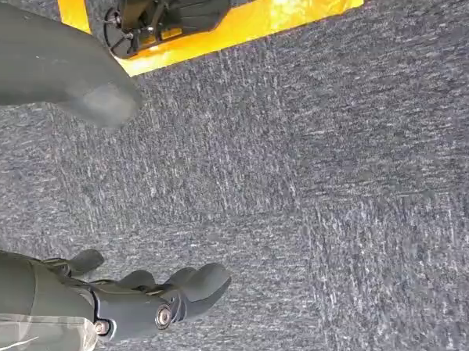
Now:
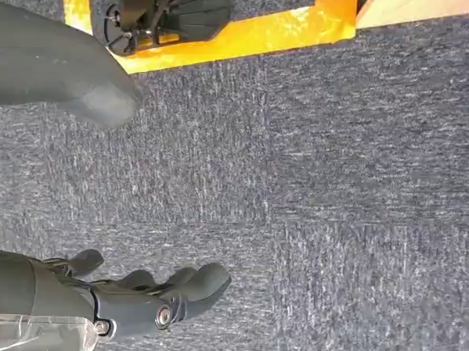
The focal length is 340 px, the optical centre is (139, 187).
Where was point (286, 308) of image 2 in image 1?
[328, 296]
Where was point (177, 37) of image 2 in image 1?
[179, 32]
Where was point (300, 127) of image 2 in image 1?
[318, 104]
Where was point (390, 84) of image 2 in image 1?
[408, 46]
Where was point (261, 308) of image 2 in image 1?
[302, 299]
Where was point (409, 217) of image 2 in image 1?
[449, 182]
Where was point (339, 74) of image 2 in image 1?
[352, 44]
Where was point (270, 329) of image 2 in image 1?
[315, 321]
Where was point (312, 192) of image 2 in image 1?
[341, 170]
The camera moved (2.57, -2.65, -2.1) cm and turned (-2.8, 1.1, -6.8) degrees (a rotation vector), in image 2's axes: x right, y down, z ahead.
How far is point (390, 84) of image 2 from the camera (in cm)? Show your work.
Same point in image 1: (408, 46)
Lens distortion: small
Corrected for the turn = (408, 46) rotated by (2.8, -1.1, 6.8) degrees = (418, 61)
Shift in x = 418 − 390 = 28 px
Pixels from centre = 418 − 139 = 279 px
Depth = (focal length × move right − pixels from centre × move ahead) ÷ shift = (340 × 2.57 − 279 × (-2.1)) ÷ 28 = (873.8 − (-585.9)) ÷ 28 = 1459.7 ÷ 28 = 52.1 cm
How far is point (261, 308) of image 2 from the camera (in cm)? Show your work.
Same point in image 1: (302, 299)
Lens distortion: small
Corrected for the turn = (302, 299) rotated by (2.8, -1.1, 6.8) degrees = (279, 298)
Shift in x = 279 − 261 = 18 px
Pixels from centre = 279 − 139 = 140 px
Depth = (focal length × move right − pixels from centre × move ahead) ÷ shift = (340 × 2.57 − 140 × (-2.1)) ÷ 18 = (873.8 − (-294)) ÷ 18 = 1167.8 ÷ 18 = 64.9 cm
